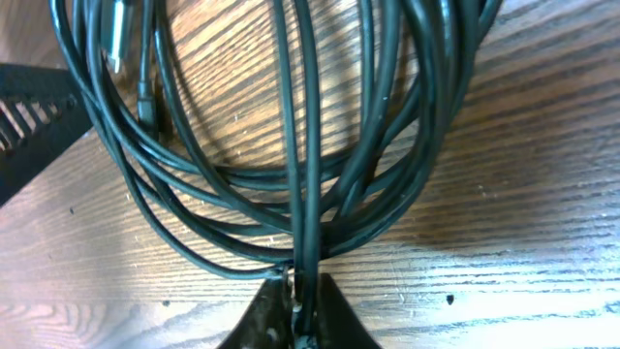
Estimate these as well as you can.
the point at (76, 261) distance to camera = 24.7 centimetres
the point at (43, 265) ↔ the point at (522, 238) distance = 37.3 centimetres
camera range to the point at (448, 56) = 7.5 centimetres
the point at (433, 270) z distance from camera = 10.0 centimetres
the point at (522, 238) range from camera = 8.4 centimetres
the point at (144, 282) z distance from camera = 20.1 centimetres
nearer the camera, the point at (34, 75) or the point at (43, 265) = the point at (34, 75)
